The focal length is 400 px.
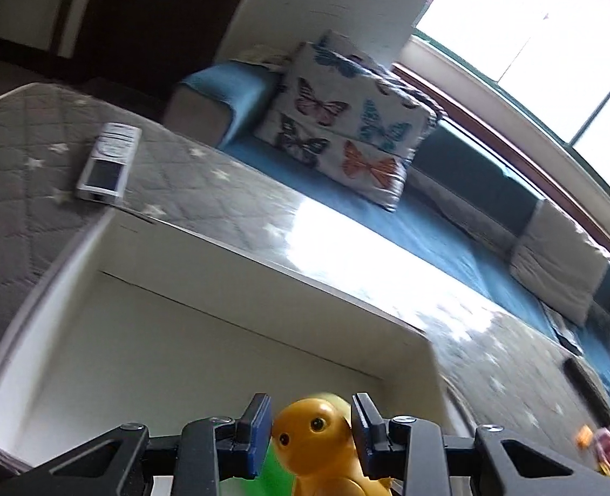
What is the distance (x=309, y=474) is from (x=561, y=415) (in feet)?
1.770

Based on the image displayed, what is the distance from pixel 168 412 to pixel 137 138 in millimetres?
367

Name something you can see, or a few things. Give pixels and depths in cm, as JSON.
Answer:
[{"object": "white remote", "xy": [109, 161], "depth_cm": 38.8}, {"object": "butterfly cushion", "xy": [340, 121], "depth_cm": 149.0}, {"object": "yellow toy animal", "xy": [320, 456], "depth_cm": 11.7}, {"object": "white box", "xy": [38, 316], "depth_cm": 16.8}]

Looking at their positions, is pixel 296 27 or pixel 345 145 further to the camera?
pixel 296 27

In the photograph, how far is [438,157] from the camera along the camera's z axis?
1.755 m

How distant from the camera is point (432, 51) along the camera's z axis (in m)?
2.143

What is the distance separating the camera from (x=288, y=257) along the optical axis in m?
0.429

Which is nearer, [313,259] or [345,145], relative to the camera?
[313,259]

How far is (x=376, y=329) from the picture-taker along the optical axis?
0.315 m

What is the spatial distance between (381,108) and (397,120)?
77 mm

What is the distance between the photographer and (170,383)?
24.9 centimetres

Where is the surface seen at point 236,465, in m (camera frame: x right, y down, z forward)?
(-0.018, 0.054, 0.089)

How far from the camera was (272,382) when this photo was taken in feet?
0.958

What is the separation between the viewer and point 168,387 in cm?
24.6

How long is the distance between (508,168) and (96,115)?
6.348 ft

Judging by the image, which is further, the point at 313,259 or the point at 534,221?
the point at 534,221

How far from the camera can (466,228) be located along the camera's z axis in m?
1.845

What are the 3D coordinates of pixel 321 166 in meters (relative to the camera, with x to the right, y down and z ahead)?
(0.061, -0.308, 1.488)
